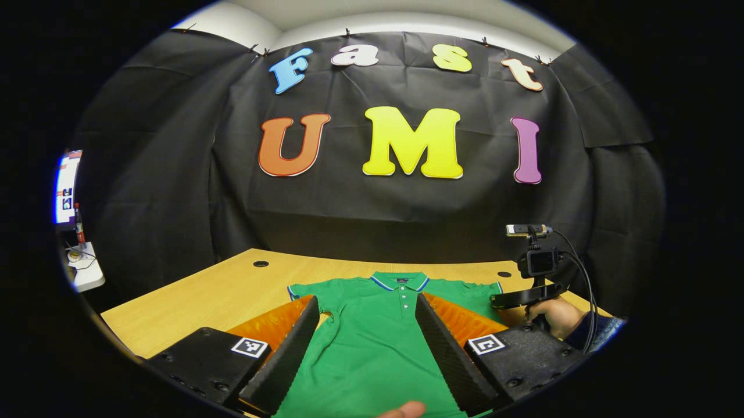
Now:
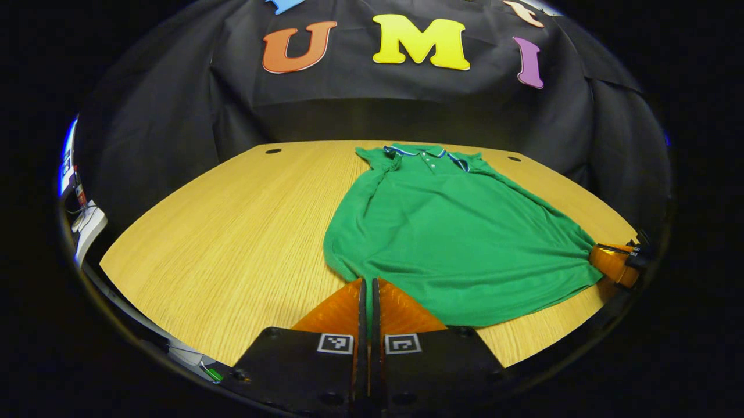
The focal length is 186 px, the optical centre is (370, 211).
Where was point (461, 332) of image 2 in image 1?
on the gripper
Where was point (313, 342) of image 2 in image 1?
on the gripper
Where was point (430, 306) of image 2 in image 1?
out of view
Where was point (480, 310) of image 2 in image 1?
out of view
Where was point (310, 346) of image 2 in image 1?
on the gripper
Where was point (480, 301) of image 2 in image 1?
out of view
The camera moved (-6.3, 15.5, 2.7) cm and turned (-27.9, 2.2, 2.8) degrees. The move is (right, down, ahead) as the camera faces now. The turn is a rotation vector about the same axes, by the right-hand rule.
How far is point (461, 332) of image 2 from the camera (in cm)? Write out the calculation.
Match in image 1: it moves with the camera, so can't triangulate
Depth ≈ 6.1 cm
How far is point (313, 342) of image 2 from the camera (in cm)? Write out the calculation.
Match in image 1: it moves with the camera, so can't triangulate
Depth ≈ 5.8 cm
